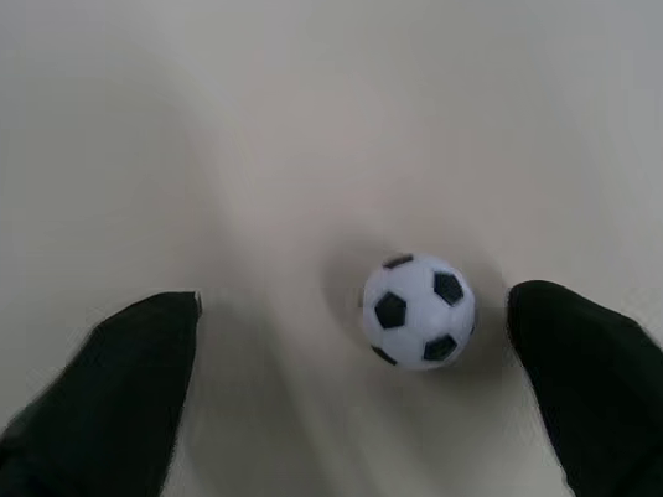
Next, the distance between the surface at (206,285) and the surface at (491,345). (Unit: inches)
2.4
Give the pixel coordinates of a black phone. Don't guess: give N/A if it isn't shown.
N/A
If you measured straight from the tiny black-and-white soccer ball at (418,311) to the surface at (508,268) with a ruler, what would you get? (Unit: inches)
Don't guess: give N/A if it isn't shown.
1.2
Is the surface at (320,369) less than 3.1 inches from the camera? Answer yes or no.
No
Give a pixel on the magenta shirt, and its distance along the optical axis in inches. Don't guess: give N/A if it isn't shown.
N/A
